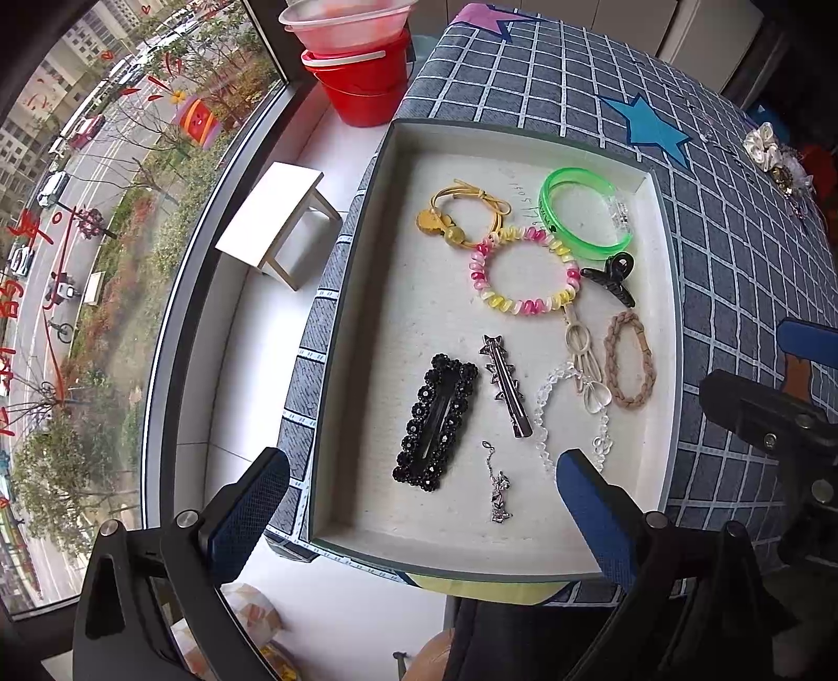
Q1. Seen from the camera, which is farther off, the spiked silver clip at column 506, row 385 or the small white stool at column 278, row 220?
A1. small white stool

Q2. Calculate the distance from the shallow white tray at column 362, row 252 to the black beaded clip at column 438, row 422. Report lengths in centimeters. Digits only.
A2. 11.4

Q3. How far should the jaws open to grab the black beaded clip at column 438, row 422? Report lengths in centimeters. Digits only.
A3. 3.1

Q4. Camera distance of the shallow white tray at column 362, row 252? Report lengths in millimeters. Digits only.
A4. 192

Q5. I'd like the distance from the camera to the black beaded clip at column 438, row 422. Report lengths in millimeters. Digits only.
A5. 188

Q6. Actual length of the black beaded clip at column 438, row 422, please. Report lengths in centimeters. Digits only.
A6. 8.1

